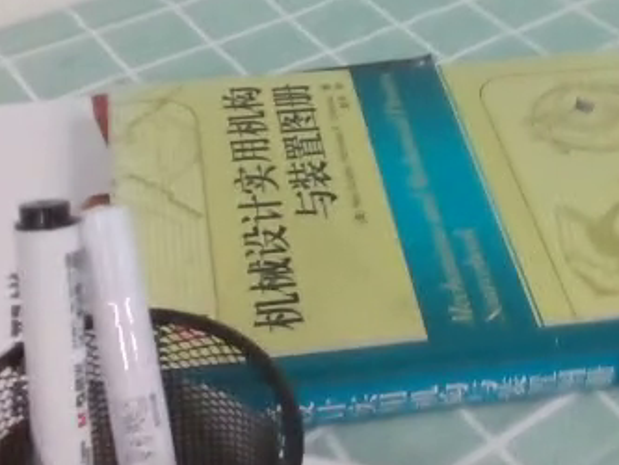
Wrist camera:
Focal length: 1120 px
In this image, the depth of the pen holder at <220, 462> is roughly 13.0 inches.
In this image, the depth of point <92, 144> is roughly 20.6 inches.
The distance from the camera to point <452, 257> is 17.3 inches.
Measured point to point, the pen holder at <220, 462> and point <452, 257> are 5.8 inches apart.
Of point <242, 53> and point <525, 257>, nearest the camera position is point <525, 257>.
Point <119, 417> lies at roughly 11.9 inches from the camera.
The photo places point <389, 382> at a depth of 15.9 inches.
